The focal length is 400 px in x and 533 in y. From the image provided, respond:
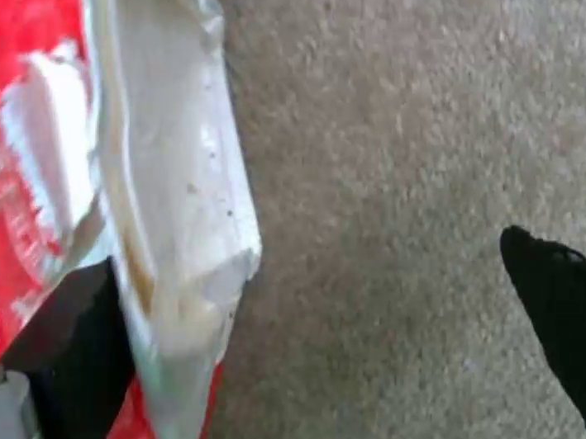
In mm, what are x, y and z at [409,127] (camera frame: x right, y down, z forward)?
(40, -23, 137)

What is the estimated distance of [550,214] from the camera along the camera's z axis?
0.134 metres

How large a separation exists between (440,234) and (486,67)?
1.88 inches

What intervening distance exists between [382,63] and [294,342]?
3.04 inches

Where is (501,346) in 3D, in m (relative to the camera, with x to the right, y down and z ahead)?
(0.068, 0.031, 0.128)

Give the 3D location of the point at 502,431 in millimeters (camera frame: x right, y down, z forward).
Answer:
(67, 51, 125)

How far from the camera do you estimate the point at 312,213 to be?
134mm

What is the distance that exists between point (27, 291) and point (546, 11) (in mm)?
183

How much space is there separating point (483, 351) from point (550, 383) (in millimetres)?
23

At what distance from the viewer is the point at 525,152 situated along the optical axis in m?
0.136

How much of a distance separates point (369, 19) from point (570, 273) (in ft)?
0.289

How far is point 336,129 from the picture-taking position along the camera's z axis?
0.449 ft

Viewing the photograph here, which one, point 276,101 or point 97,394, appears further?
point 276,101

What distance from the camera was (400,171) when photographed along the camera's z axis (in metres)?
0.135

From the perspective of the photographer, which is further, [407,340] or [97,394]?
[407,340]

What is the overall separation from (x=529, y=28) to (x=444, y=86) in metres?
0.035

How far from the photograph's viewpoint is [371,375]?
127mm

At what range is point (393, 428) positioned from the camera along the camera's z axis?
0.125 meters

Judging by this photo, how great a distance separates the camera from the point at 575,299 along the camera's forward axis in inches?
3.54

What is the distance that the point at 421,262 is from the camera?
13.2 cm
